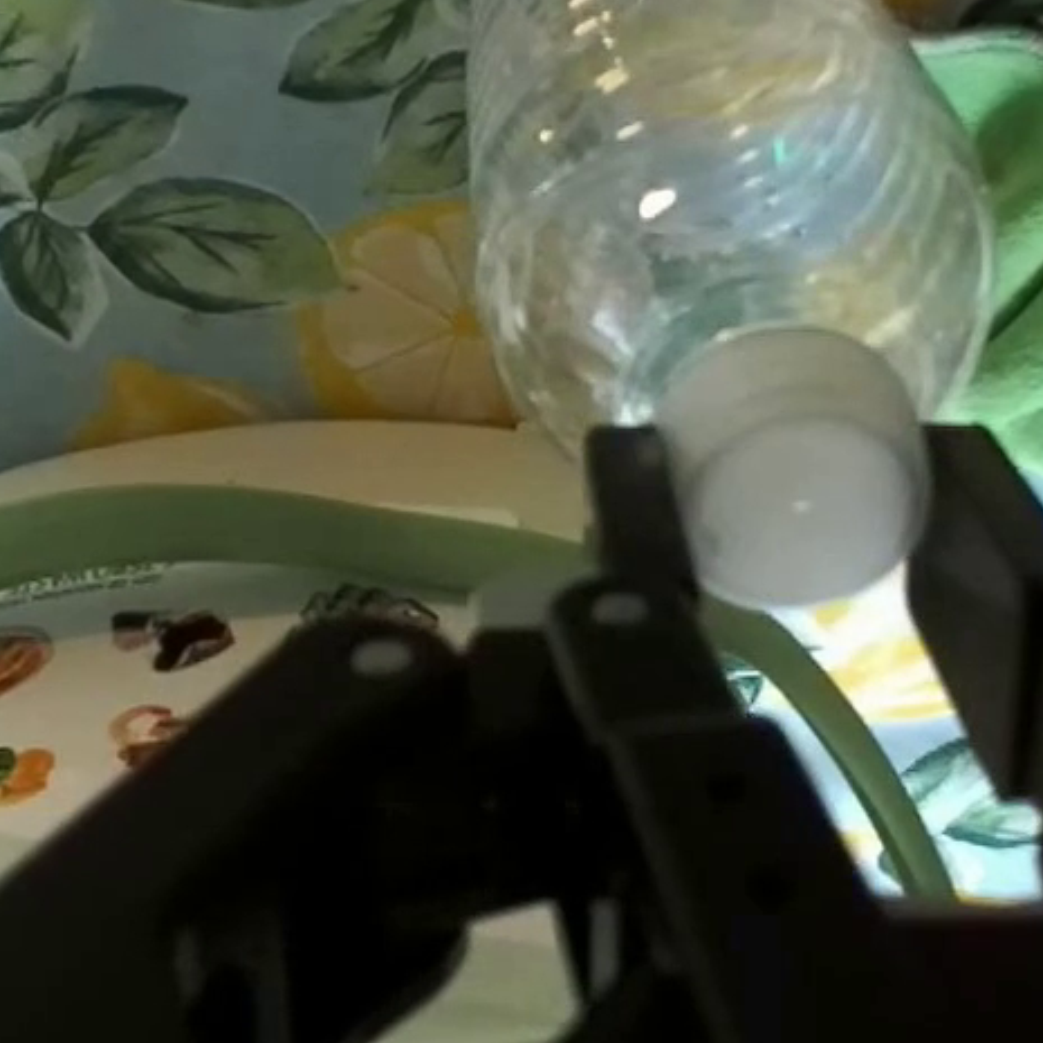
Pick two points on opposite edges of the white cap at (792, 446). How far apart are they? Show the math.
True span: about 2.8 cm
Edges: (761, 330), (834, 600)
Apparent span = sqrt((834 - 761)^2 + (600 - 330)^2) = 280 px
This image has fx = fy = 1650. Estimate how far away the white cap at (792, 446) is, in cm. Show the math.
Distance from the camera = focal length * true span / apparent span = 1650 * 2.8 / 280 = 16.5 cm
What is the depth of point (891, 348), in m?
0.182
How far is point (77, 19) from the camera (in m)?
0.329
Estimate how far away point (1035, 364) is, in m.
0.341
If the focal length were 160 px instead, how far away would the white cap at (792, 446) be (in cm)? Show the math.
Distance from the camera = focal length * true span / apparent span = 160 * 2.8 / 280 = 1.6 cm
